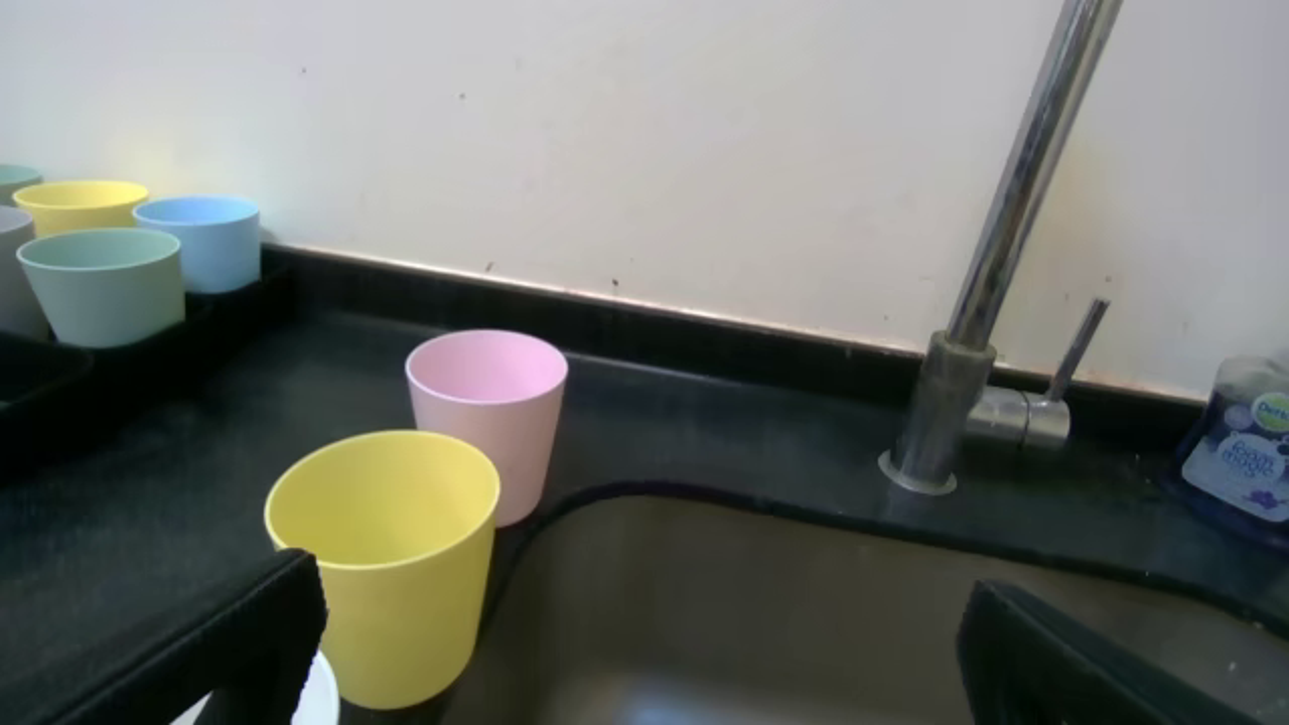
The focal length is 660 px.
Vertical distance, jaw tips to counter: 6 in
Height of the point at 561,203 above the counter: 4 in
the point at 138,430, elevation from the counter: 0 in
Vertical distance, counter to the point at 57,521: 0 in
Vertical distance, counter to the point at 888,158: 7 in
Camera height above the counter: 9 in
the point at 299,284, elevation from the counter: 1 in
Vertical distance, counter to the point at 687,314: 2 in
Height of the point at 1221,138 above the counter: 8 in
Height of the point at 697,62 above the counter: 8 in
